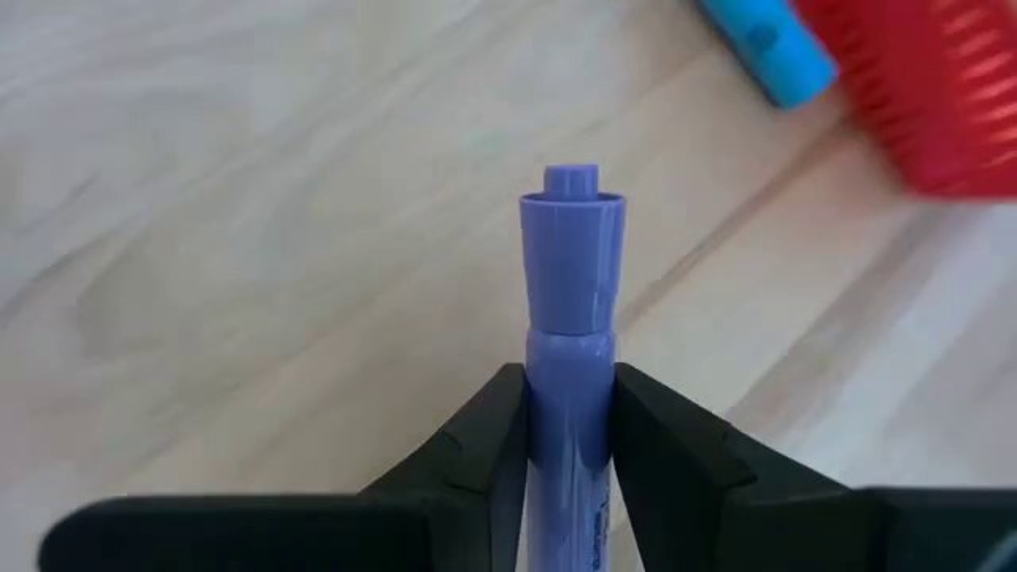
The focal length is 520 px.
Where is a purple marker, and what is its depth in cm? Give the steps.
Pixel: (568, 343)
Opposite edges: (525, 368), (614, 368)
Span in pixels = 614 - 525 = 89 px
Physical span ≈ 1.6 cm
Distance = focal length × physical span / span in pixels = 520 × 1.6 / 89 = 9.3 cm
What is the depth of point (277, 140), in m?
0.121
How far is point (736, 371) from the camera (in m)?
0.163
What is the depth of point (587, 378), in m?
0.088
